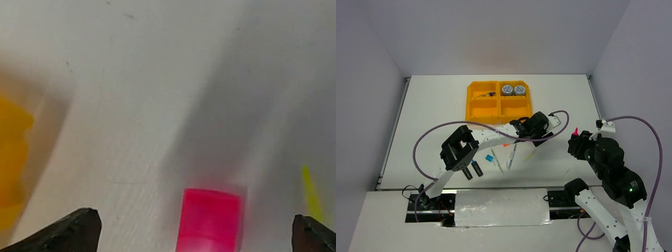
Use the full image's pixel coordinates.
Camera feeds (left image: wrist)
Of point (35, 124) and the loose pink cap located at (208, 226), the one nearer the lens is the loose pink cap located at (208, 226).
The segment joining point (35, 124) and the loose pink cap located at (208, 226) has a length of 0.103m.
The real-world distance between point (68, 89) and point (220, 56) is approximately 0.077m.
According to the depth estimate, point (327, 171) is 0.179m from the camera.
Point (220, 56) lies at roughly 0.195m from the camera.
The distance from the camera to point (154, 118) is 0.204m.
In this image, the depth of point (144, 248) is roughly 0.205m.
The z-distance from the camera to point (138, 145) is 0.206m.
